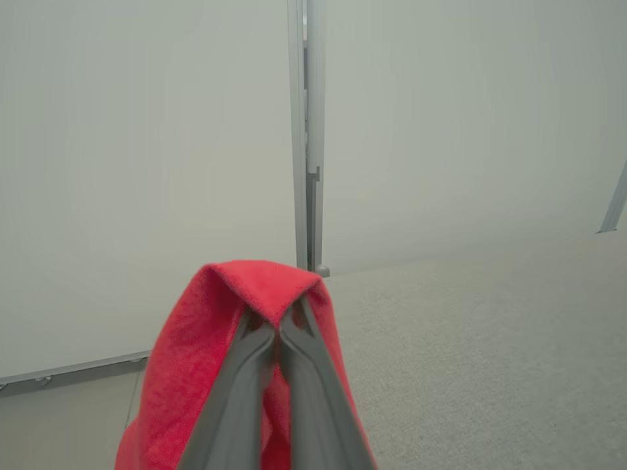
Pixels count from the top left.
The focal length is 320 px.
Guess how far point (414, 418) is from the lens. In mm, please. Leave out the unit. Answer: 299
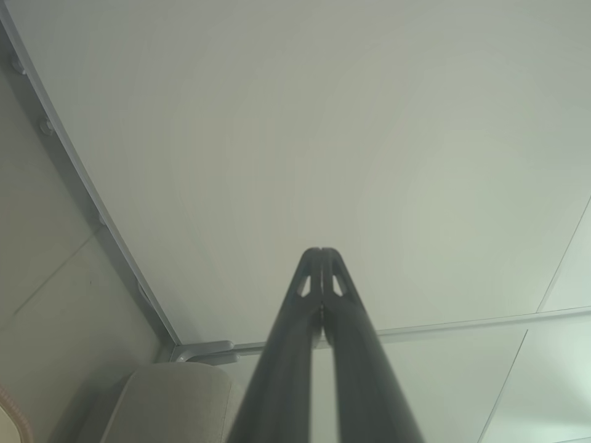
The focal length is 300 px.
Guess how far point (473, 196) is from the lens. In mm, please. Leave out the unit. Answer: 647
